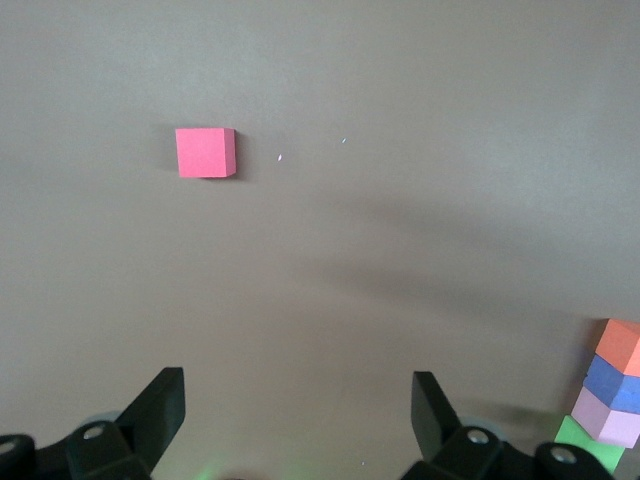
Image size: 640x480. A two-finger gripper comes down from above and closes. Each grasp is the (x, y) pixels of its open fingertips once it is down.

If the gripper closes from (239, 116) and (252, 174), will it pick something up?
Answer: No

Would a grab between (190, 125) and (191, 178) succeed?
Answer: Yes

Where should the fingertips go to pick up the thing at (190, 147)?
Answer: [[202, 123], [216, 180]]

